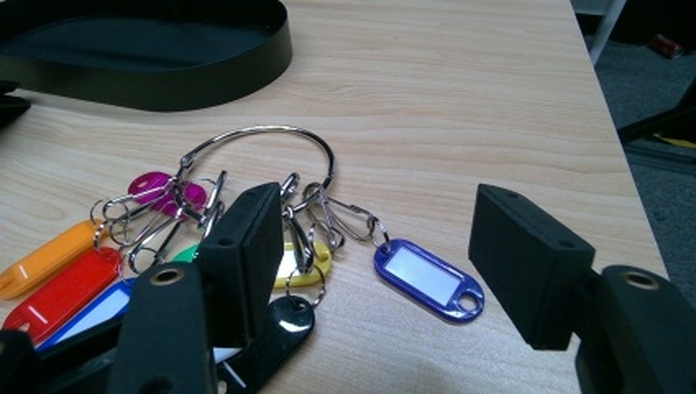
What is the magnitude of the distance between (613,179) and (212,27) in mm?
349

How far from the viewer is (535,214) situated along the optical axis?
82 millimetres

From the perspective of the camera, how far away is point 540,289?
2.83 inches

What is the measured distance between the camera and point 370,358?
0.418 ft

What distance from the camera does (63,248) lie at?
158mm

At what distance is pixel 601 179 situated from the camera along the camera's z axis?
7.30 inches

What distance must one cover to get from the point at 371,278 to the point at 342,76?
17.6 cm

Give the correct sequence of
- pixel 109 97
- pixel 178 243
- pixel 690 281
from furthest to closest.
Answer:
pixel 690 281 > pixel 109 97 > pixel 178 243

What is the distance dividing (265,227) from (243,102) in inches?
7.48

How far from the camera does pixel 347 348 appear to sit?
5.12 inches

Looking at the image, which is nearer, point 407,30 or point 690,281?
point 407,30

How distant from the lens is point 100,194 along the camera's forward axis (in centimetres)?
19.2

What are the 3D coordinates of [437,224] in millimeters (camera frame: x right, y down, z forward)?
(43, 13, 169)

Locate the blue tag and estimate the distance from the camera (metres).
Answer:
(427, 279), 0.144 metres

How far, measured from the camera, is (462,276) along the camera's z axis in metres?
0.14

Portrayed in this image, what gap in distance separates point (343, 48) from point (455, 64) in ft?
0.31

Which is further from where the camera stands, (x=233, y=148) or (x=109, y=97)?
(x=109, y=97)

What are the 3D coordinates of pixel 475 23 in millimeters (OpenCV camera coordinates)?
(120, -162, 333)
